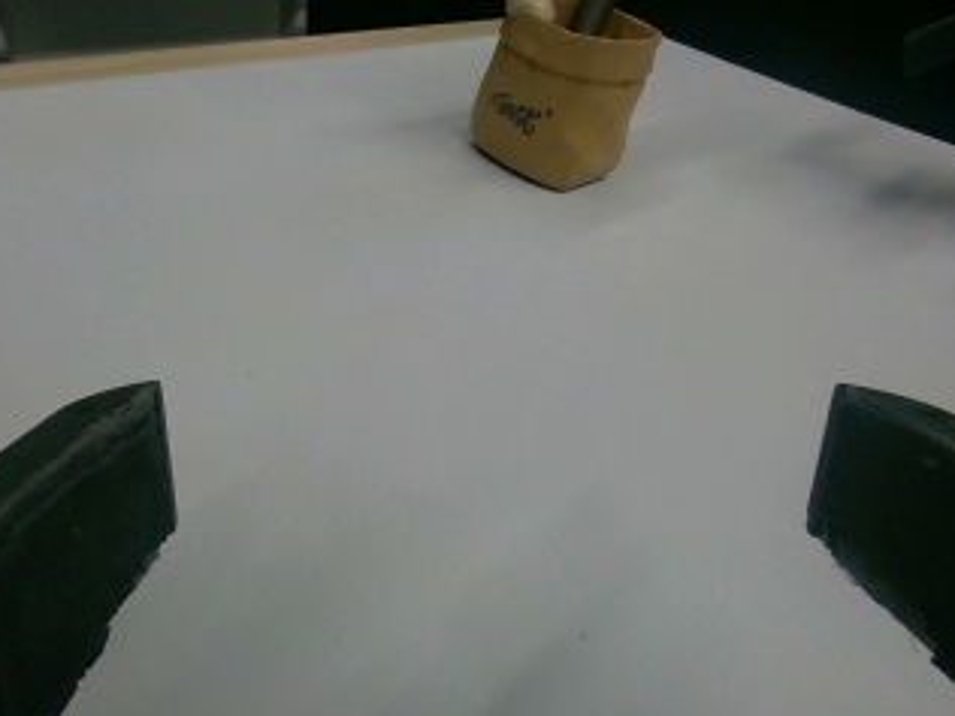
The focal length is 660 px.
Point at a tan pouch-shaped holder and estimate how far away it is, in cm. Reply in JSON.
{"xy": [563, 83], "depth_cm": 31.2}
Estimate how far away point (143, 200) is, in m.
0.280
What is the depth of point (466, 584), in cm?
17.0
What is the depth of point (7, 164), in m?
0.285
